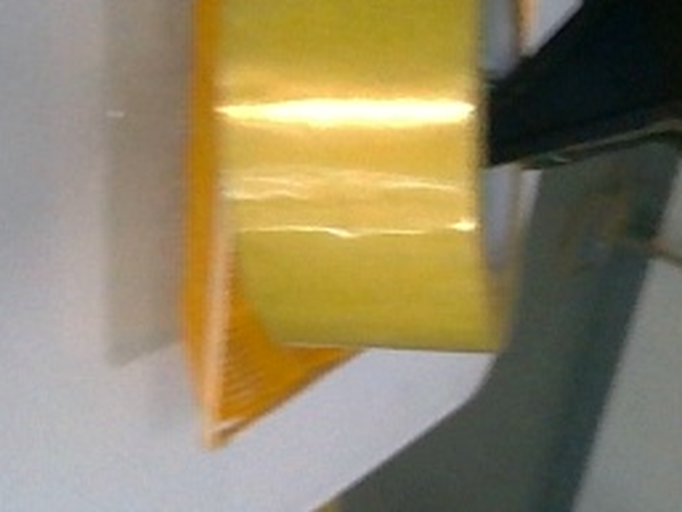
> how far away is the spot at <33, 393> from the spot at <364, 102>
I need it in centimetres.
The distance is about 43.5 cm.
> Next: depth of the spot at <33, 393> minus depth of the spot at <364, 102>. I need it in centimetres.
That's about 38.5 cm.
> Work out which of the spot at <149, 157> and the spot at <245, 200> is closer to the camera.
Should be the spot at <245, 200>.
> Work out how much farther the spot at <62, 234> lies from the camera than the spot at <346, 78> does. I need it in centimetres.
The spot at <62, 234> sits 35.2 cm further back.
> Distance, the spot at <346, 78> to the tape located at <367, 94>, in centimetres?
Somewhere around 0.5 cm.
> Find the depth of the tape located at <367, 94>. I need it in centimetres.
The camera is 19.8 cm from the tape located at <367, 94>.
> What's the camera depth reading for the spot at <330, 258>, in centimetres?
Maybe 21.3 cm.
